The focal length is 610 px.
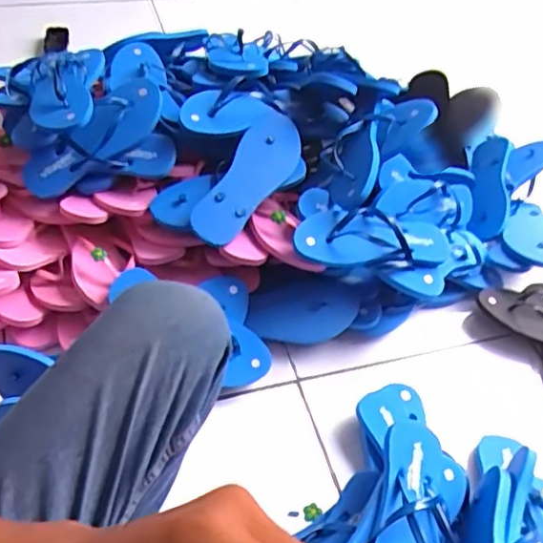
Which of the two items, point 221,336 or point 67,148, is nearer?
point 221,336

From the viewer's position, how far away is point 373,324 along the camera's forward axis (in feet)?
3.003

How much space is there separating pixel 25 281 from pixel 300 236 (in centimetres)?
39.9

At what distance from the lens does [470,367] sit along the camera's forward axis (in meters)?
0.949

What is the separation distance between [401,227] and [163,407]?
1.787 ft

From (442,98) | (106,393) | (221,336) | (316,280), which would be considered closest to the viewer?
(106,393)

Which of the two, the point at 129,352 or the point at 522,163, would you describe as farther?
the point at 522,163

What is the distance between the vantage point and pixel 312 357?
915 millimetres

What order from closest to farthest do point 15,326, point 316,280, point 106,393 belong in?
point 106,393
point 15,326
point 316,280

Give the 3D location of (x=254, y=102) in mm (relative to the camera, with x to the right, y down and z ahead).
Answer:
(-26, -259, 920)

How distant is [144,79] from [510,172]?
0.670m

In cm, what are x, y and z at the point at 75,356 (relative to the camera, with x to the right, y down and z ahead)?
(-14.5, 6.3, 44.8)

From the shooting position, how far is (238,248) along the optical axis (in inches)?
34.10

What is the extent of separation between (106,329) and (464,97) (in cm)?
91.6

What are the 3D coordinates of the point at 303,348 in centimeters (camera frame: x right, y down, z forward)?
(4.8, 11.5, 90.9)

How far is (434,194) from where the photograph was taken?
0.969 meters

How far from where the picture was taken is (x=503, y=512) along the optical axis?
2.161ft

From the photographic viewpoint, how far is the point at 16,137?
89.4 centimetres

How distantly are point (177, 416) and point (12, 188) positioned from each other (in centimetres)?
59.0

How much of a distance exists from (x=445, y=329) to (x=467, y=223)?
189mm

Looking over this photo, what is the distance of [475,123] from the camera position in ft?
3.862

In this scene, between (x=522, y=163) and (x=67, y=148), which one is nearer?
(x=67, y=148)

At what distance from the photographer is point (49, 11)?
1502mm
